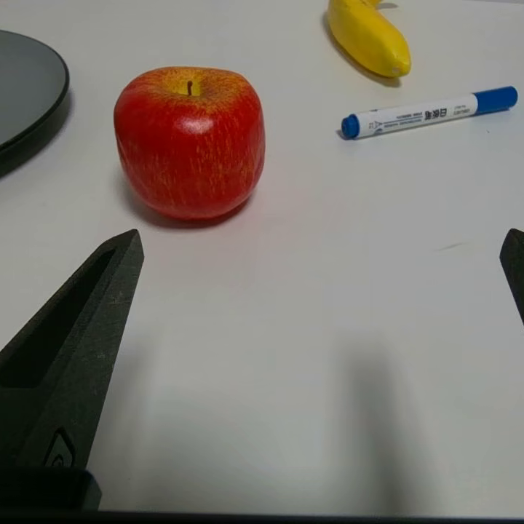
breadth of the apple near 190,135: 73 mm
